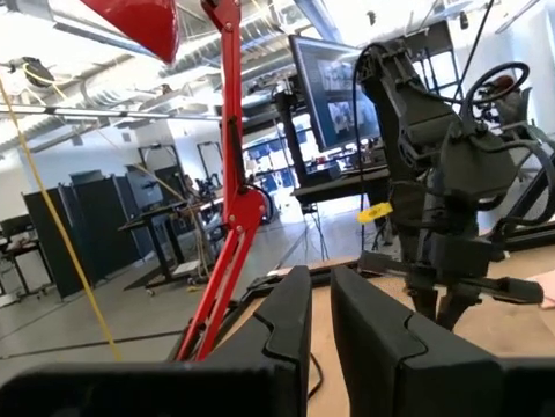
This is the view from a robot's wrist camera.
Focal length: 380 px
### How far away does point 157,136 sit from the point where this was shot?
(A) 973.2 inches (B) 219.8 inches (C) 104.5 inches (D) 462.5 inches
B

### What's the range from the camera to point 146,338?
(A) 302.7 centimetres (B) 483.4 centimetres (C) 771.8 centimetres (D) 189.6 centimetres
A

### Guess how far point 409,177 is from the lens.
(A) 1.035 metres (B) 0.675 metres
B

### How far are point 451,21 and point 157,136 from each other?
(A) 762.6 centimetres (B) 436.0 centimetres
B

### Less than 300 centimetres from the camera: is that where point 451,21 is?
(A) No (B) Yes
A

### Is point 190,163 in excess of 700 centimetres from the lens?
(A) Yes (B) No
B

